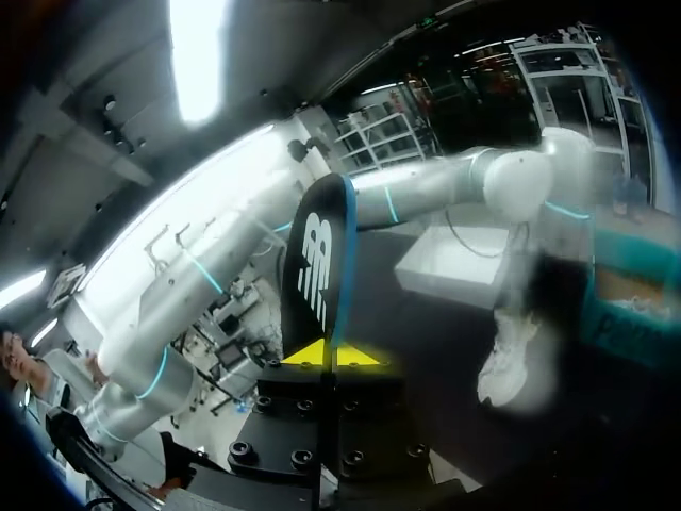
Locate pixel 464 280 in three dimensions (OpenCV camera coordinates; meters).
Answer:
(0.378, 0.063, 0.569)

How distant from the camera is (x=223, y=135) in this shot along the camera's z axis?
3.823 m

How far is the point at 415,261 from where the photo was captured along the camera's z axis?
0.771 m

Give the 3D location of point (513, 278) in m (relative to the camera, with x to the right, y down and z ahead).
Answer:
(0.588, 0.065, 0.559)

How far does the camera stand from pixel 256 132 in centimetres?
409.1

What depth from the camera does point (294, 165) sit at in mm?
4596

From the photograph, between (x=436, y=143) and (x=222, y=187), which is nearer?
(x=436, y=143)

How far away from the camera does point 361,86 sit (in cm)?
382.9

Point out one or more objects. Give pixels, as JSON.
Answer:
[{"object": "insole", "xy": [318, 267]}]

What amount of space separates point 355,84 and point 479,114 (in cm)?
266.2

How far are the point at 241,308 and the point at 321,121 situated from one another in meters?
4.470

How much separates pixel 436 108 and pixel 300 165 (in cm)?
308.6

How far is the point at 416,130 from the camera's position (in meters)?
2.991

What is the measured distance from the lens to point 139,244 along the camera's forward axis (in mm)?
3268

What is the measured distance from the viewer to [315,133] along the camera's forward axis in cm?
468.9

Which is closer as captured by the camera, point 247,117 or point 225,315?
point 225,315

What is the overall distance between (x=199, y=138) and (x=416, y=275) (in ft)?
16.102
